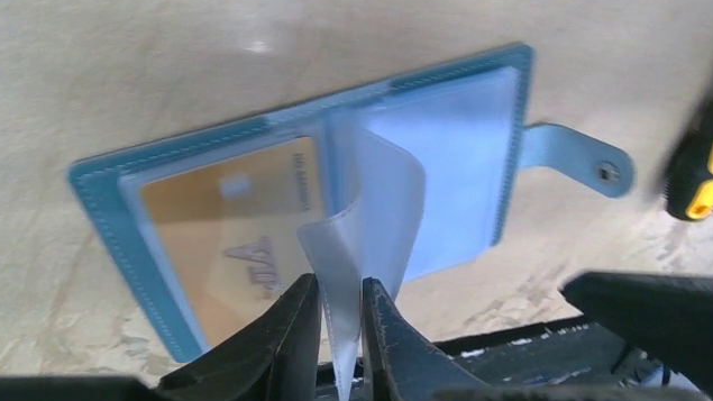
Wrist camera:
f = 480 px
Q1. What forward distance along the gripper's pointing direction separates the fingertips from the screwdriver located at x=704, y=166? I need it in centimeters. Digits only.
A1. 10.2

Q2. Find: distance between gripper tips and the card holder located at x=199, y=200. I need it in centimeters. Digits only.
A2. 5.2

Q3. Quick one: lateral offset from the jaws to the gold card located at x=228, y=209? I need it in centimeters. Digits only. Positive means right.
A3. -3.7

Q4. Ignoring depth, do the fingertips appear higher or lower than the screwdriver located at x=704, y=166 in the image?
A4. lower

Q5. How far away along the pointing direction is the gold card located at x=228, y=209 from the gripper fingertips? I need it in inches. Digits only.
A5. 0.9

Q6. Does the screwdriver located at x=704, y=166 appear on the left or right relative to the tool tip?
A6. right

